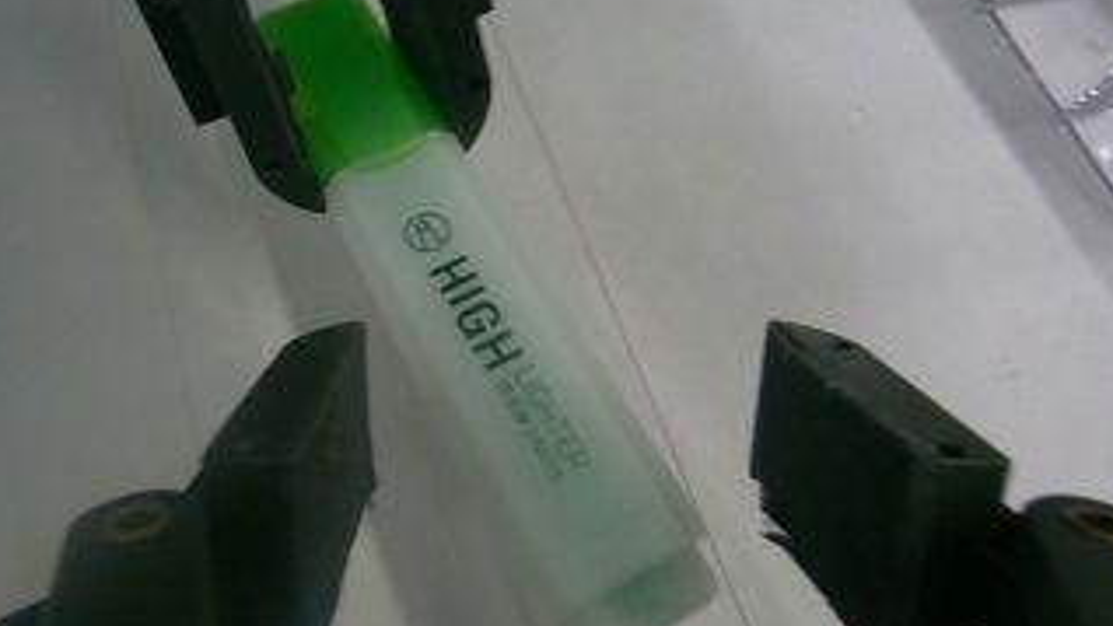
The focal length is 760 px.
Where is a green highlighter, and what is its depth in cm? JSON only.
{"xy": [596, 522], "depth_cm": 9.8}
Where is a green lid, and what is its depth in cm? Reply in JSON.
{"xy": [365, 110], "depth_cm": 12.6}
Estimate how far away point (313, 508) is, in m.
0.07
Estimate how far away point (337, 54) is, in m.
0.13
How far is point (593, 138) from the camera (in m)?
0.19
